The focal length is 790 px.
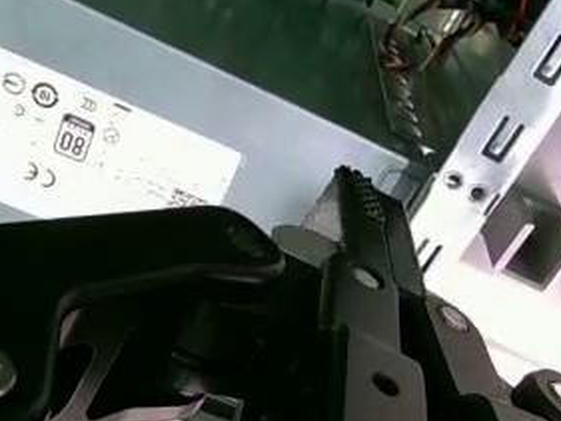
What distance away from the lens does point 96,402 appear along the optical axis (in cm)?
10.5

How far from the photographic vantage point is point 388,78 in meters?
0.26

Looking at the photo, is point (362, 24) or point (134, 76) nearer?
point (134, 76)

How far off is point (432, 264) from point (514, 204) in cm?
17.0

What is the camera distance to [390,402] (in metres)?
0.09

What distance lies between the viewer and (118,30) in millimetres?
199

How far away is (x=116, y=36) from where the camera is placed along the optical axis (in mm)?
200

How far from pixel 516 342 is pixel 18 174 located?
30.3 cm

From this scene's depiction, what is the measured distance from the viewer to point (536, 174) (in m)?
0.38

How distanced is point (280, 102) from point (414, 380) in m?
0.12

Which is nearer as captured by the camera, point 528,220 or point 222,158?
point 222,158

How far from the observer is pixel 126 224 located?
0.11 m

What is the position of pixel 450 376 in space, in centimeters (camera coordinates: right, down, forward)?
(2.4, 2.3, 10.9)

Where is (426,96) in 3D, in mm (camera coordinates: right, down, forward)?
(48, -37, 262)

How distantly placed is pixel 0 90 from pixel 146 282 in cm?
12.6

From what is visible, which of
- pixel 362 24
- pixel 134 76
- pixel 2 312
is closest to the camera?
pixel 2 312

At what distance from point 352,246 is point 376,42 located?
0.17 meters

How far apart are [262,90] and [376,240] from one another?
74 millimetres

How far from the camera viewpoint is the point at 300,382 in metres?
0.10

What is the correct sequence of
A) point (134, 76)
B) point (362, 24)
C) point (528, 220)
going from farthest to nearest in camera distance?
1. point (528, 220)
2. point (362, 24)
3. point (134, 76)

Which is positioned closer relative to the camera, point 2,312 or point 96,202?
point 2,312

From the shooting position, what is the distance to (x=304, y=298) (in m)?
0.12

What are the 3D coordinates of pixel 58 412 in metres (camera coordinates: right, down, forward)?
(-0.027, 0.025, 0.096)
